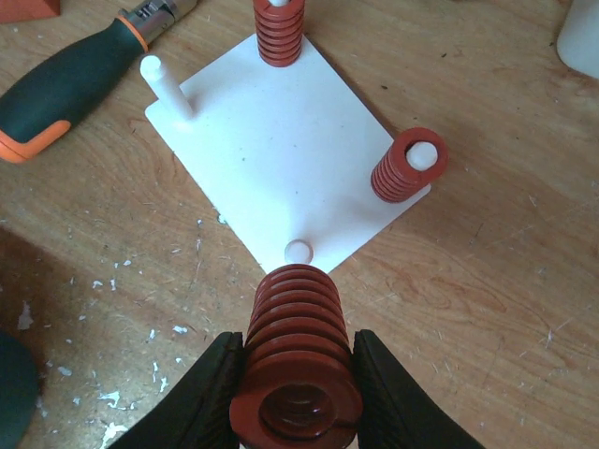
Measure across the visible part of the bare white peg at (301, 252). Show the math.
Real span ~ 1.3 cm
Opposite edges: (284, 252), (313, 252)
Apparent span = 313 - 284 = 29 px
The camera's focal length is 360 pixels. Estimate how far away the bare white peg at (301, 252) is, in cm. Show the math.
Distance from the camera = focal length * real span / apparent span = 360 * 1.3 / 29 = 16.1 cm
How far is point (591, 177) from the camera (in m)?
0.257
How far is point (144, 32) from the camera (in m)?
0.244
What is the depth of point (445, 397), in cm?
23.3
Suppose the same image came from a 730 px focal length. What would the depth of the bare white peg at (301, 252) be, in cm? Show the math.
Distance from the camera = focal length * real span / apparent span = 730 * 1.3 / 29 = 32.7 cm
